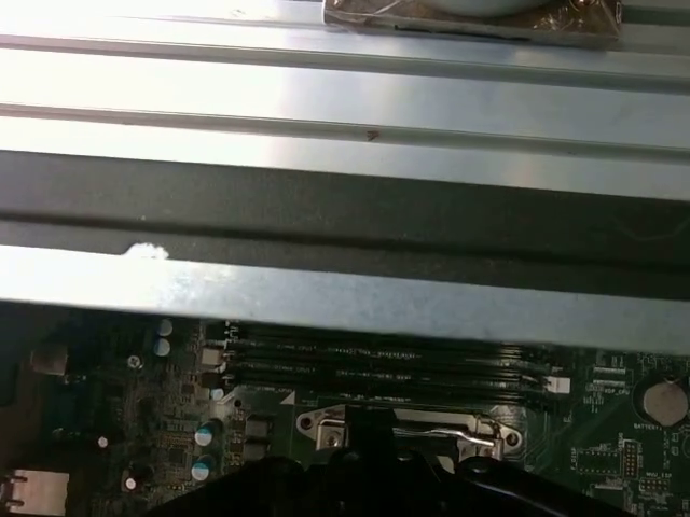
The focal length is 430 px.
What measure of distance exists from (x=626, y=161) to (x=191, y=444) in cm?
26.9

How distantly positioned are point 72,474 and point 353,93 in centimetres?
22.5

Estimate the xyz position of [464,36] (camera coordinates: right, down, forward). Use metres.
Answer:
(0.067, -0.129, 0.239)

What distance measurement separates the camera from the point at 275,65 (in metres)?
0.240

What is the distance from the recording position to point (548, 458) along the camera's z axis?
0.197 metres

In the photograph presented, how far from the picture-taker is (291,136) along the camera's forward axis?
23.6cm

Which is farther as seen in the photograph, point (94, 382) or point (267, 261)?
point (94, 382)

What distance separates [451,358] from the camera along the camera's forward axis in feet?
0.652

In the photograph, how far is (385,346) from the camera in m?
0.200

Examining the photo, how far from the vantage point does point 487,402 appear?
0.648 feet

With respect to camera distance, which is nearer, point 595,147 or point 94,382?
point 94,382

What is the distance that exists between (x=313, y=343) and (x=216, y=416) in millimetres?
57

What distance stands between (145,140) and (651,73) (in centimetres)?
28.6

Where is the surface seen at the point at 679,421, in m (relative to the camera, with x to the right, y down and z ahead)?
(0.157, 0.074, 0.198)

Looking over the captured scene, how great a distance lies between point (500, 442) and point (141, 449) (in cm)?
16.8

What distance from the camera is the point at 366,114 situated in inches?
9.32

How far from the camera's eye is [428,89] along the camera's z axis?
0.237 metres

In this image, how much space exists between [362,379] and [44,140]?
218 millimetres

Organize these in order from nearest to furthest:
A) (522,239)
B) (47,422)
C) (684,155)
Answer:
(522,239) → (47,422) → (684,155)

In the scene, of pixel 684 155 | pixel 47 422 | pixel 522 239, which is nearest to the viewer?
pixel 522 239

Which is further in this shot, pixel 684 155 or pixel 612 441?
pixel 684 155

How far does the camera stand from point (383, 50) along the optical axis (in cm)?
23.9

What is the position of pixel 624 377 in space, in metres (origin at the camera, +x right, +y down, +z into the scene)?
(0.132, 0.054, 0.199)
